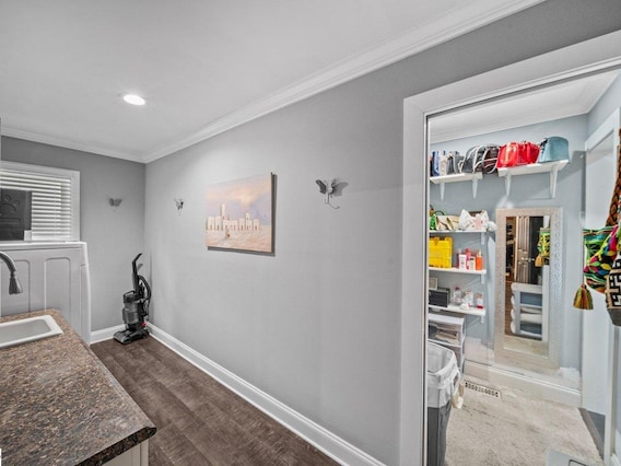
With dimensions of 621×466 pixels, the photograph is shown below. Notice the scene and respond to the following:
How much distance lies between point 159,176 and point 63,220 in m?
1.15

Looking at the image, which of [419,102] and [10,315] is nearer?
[419,102]

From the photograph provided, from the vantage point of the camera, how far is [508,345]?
110 inches

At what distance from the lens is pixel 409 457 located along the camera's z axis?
144cm

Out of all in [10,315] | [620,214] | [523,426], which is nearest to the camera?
[620,214]

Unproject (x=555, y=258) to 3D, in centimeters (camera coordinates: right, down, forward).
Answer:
(219, 23, 255)

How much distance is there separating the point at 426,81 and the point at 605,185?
1.71 m

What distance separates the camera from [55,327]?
4.98 ft

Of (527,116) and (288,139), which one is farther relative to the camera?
(527,116)

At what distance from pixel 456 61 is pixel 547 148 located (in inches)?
66.3

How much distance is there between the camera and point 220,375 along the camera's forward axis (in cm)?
254

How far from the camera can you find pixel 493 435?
2074mm

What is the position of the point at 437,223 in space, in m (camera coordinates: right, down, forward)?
(1.37, -0.10, 3.01)

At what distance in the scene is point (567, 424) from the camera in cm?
221

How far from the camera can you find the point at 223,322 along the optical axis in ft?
8.38

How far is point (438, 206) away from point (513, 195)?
66 centimetres

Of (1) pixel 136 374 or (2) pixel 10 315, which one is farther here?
(1) pixel 136 374

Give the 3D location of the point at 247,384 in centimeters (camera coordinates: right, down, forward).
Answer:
(-54, 129, 229)

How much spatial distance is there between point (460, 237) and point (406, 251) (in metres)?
1.92

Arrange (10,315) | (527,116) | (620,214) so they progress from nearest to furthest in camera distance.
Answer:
(620,214) → (10,315) → (527,116)

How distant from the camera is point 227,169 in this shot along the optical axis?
2.51m

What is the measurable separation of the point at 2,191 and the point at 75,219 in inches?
57.2

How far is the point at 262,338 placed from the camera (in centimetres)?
220
